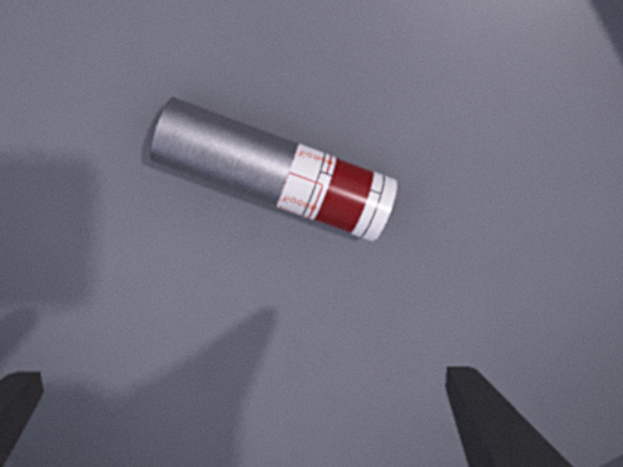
Query: How far away does point [237, 365] sit from the point where this was shot?
Result: 209 mm
Query: what is distance of the battery at pixel [272, 170] to the camera
Result: 171 mm
Query: point [378, 209] vs the bin at pixel [283, 329], which is further away
Result: the bin at pixel [283, 329]
